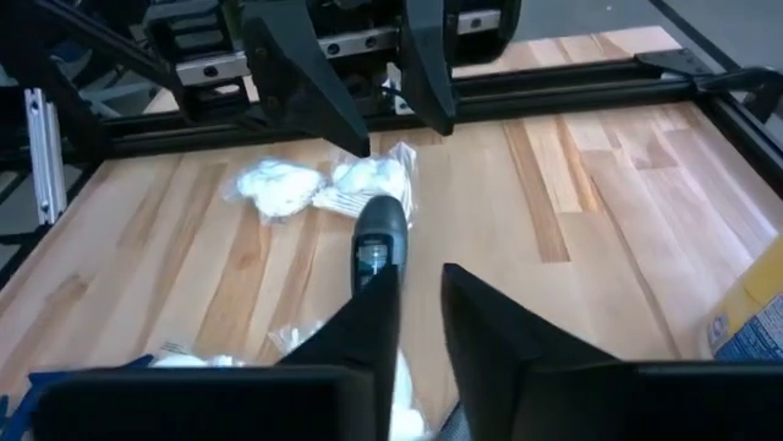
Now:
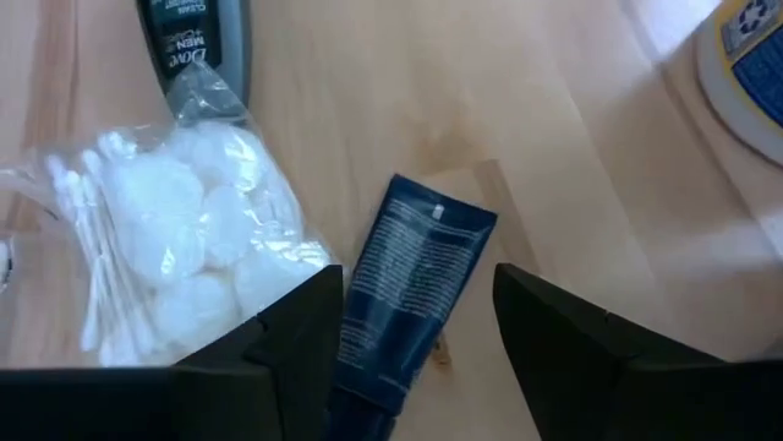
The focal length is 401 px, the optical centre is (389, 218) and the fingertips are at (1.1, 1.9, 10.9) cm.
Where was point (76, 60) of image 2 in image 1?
[310, 272]
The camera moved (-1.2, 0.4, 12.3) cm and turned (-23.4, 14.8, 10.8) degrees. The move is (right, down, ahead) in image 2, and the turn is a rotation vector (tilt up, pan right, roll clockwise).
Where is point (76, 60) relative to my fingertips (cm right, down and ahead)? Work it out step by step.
Same point in image 1: (310, 272)
Lens distortion: small
Without the rotation = (310, 272) rotated by (23.4, -14.8, -10.8) degrees = (187, 129)
Shift in x = 187 - 76 = 111 px
Pixels from centre = 187 - 389 = -202 px
Depth = (focal length · move right - pixels from centre · move ahead) / shift = (401 · (-1.2) - (-202) · 12.3) / 111 = (-481.2 - (-2484.6)) / 111 = 2003.4 / 111 = 18.0 cm
Right of the camera ≈ -14.2 cm
Down from the camera ≈ -7.2 cm
From the fingertips = (right, down, depth) - fingertips = (-14.2, -7.2, 18.0) - (1.1, 1.9, 10.9) = (-15.3, -9.1, 7.1) cm
Between the fingers? no
